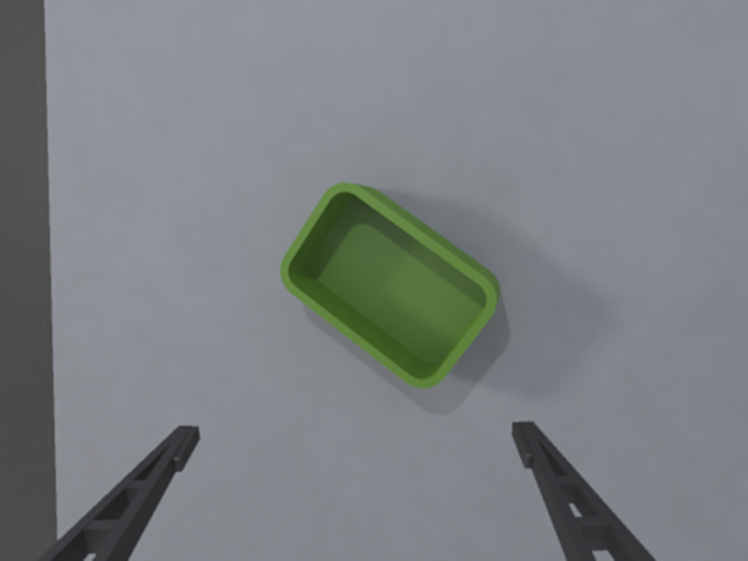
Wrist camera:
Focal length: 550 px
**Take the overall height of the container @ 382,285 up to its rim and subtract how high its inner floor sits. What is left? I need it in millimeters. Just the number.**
32

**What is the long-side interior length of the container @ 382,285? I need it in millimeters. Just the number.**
97

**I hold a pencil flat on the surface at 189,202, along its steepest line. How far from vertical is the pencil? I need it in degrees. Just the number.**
90

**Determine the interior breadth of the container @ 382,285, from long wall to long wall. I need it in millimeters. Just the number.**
59

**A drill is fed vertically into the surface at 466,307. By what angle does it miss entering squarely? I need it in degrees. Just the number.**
0

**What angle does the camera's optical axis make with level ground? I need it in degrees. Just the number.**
73

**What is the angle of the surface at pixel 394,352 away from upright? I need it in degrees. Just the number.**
0

